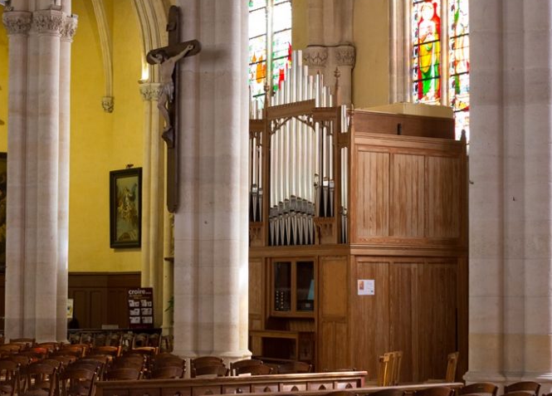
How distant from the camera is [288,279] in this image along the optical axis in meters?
20.7

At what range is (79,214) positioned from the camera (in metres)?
38.0

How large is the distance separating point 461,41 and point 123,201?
14288mm

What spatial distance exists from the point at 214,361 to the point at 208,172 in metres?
2.75

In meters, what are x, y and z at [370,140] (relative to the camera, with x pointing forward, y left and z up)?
(19.78, -1.60, 0.97)

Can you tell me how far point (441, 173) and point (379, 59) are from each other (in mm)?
8116

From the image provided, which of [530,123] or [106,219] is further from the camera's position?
[106,219]

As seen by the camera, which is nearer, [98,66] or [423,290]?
[423,290]

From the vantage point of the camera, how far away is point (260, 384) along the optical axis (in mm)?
12586

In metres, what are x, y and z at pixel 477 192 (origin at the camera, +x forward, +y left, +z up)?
(12.71, -2.19, 0.06)

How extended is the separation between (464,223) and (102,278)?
62.2 feet

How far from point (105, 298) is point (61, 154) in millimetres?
11795

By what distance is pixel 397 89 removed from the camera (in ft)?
89.7

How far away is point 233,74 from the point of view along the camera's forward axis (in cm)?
1621

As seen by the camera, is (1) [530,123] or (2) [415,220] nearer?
(1) [530,123]

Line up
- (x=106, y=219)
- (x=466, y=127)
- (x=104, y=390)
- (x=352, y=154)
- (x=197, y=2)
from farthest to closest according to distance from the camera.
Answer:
(x=106, y=219) > (x=466, y=127) > (x=352, y=154) > (x=197, y=2) > (x=104, y=390)

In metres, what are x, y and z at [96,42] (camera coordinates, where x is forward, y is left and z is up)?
(38.20, 5.83, 5.05)

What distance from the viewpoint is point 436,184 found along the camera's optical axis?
20.4 meters

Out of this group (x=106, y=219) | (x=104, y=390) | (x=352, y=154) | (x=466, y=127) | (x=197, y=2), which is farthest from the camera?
(x=106, y=219)

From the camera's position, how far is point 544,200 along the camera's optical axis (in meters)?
12.5

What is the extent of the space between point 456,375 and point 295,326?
303 centimetres

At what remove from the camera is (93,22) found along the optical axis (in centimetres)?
3808

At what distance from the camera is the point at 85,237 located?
3793 cm
